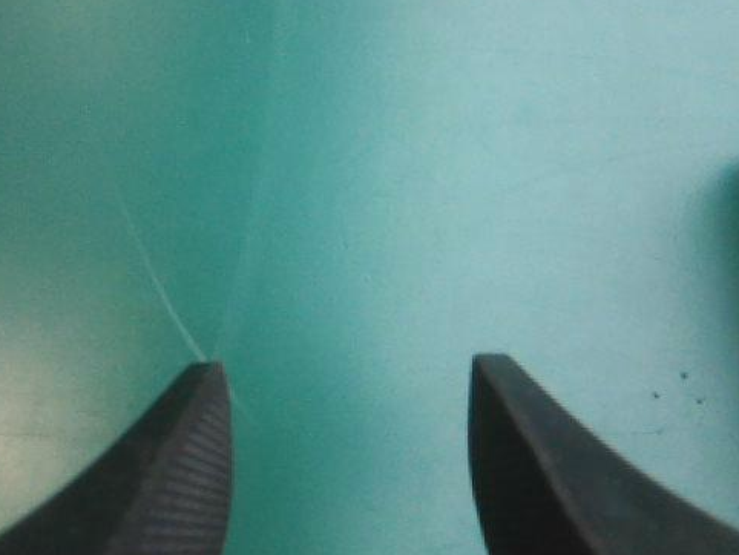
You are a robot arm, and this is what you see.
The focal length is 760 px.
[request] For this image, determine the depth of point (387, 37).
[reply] 301 mm
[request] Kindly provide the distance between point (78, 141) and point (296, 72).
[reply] 88 mm
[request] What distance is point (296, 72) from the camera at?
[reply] 295 mm
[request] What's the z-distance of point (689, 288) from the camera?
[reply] 303 mm
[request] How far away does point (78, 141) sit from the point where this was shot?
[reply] 284 mm
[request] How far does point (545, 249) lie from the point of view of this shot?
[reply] 298 mm
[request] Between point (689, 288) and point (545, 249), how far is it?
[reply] 58 mm
